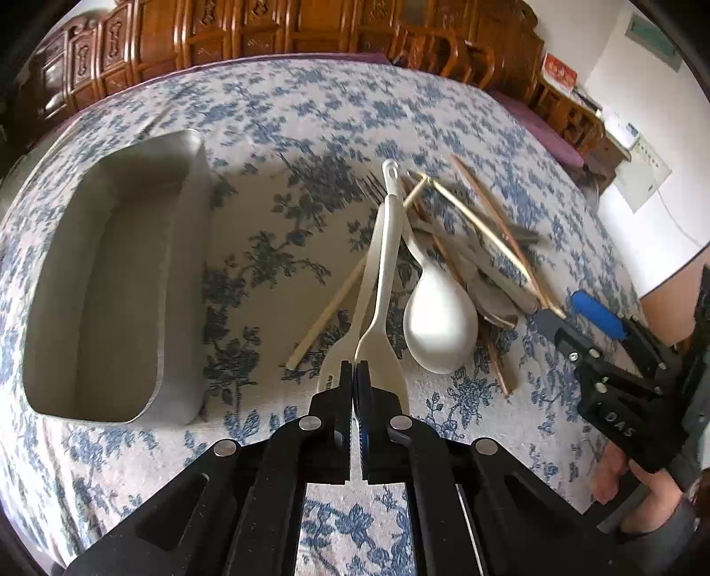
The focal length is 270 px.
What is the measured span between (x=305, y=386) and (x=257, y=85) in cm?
43.8

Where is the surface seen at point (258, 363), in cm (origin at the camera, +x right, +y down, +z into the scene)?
(-5.4, 3.5, 14.5)

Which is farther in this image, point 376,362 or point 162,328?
point 376,362

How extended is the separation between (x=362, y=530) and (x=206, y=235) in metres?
0.215

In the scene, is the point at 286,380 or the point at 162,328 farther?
the point at 286,380

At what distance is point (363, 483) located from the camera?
125 mm

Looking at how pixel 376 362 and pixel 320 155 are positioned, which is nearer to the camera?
pixel 376 362

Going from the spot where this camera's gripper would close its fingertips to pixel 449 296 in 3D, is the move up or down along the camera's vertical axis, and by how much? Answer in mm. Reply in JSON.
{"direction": "up", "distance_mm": 38}

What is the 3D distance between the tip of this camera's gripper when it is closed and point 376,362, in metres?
0.013

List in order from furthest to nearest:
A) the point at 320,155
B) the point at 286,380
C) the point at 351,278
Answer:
the point at 320,155 > the point at 351,278 > the point at 286,380

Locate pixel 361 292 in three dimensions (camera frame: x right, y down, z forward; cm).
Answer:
(0.4, -0.6, 16.8)

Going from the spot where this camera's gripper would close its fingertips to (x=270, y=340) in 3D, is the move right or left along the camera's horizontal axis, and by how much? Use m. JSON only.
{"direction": "left", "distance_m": 0.048}

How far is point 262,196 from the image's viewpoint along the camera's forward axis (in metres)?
0.200

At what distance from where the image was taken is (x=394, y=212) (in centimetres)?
16.5

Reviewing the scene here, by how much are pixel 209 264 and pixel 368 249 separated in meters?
0.112

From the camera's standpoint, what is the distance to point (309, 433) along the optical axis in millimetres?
72

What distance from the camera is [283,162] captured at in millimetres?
222

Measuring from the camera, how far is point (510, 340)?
178mm

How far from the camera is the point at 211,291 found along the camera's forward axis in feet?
0.520

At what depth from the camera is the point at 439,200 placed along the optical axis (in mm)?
231

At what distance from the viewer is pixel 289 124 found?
0.256 m

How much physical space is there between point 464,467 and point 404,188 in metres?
0.223

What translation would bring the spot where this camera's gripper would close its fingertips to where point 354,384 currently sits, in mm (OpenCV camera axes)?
(0, -1, -22)

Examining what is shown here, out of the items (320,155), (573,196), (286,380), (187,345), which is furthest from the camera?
(573,196)

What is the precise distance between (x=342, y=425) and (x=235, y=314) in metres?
0.107

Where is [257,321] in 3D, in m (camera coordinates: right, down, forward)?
(-0.058, 0.012, 0.156)

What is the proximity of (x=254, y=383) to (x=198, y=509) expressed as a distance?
0.334 feet
